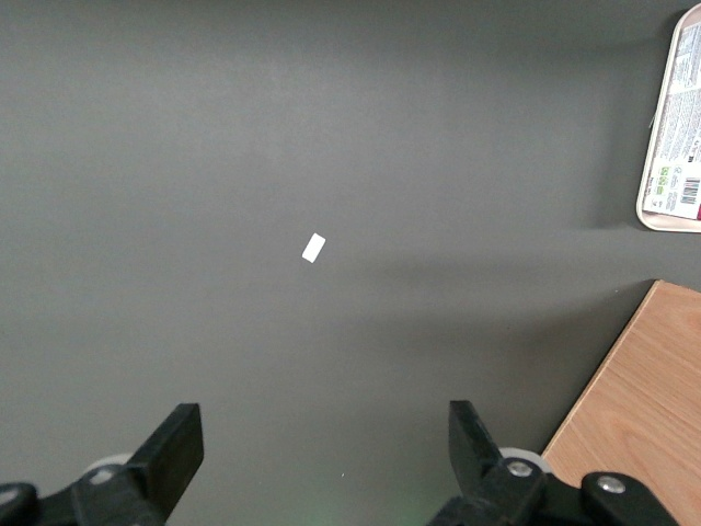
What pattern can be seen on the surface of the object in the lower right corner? Wood grain
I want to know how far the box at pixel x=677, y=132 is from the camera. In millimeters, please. 479
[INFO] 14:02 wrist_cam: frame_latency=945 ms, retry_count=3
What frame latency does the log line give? The log line gives a frame latency of 945 ms.
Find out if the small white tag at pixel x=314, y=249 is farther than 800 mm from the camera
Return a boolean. False
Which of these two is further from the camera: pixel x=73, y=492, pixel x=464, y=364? pixel x=464, y=364
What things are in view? There is a small white rectangular piece, part of a container with a printed label, a wooden object and two black gripper fingers on a grey surface.
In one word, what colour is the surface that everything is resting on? Grey
